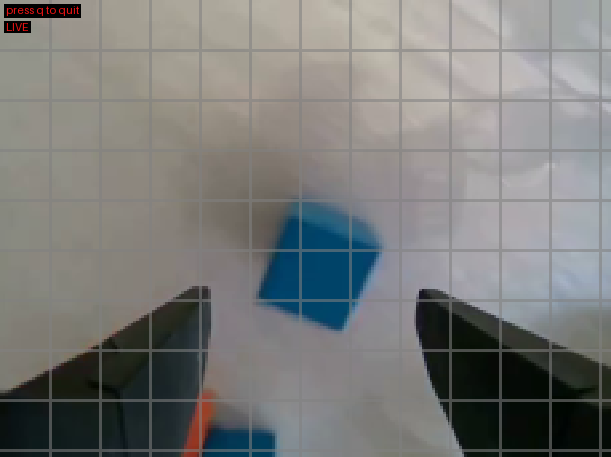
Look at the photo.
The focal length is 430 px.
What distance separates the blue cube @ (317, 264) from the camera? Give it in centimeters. roughly 14.4 cm
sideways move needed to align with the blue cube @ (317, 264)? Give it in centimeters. 0.4 cm right
